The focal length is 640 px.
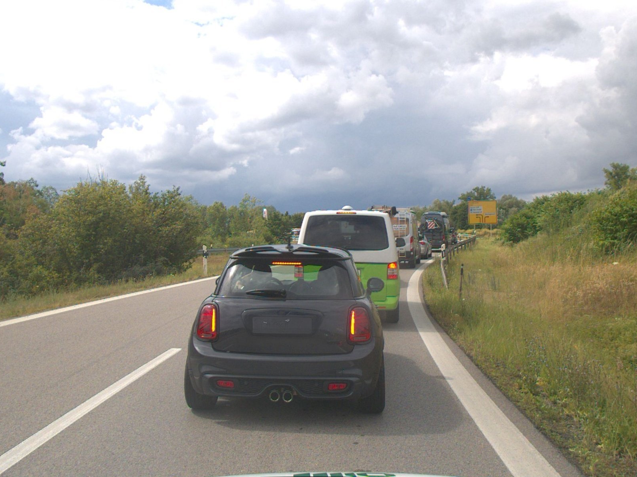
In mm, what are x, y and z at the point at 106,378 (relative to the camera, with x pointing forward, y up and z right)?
(6842, -1423, -2267)

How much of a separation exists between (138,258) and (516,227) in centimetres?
5077

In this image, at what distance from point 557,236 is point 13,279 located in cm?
2638

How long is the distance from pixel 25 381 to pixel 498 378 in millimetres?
5145

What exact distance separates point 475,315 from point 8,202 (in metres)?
66.5

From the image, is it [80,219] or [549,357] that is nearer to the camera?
[549,357]

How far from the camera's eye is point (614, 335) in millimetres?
10752

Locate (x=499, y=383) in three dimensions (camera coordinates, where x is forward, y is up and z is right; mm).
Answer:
(6935, -1486, 1942)

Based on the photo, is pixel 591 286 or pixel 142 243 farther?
pixel 142 243

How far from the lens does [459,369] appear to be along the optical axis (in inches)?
295

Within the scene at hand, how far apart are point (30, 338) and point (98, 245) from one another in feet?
63.5

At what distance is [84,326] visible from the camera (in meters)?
10.6

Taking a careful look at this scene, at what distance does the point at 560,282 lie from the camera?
16.1 m

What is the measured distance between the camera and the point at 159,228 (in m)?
32.8

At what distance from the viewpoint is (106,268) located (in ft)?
97.4

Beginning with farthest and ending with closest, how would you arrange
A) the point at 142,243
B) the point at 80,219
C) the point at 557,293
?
the point at 142,243 > the point at 80,219 > the point at 557,293

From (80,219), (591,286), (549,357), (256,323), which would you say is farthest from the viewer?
(80,219)

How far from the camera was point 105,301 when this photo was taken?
14.8 m

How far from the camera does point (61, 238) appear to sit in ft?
87.0

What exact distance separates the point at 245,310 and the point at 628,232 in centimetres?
2210

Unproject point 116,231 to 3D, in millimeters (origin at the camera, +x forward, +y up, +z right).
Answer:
(28046, 269, -8872)

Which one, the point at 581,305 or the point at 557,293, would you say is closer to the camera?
the point at 581,305

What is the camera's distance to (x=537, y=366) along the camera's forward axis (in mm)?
6700
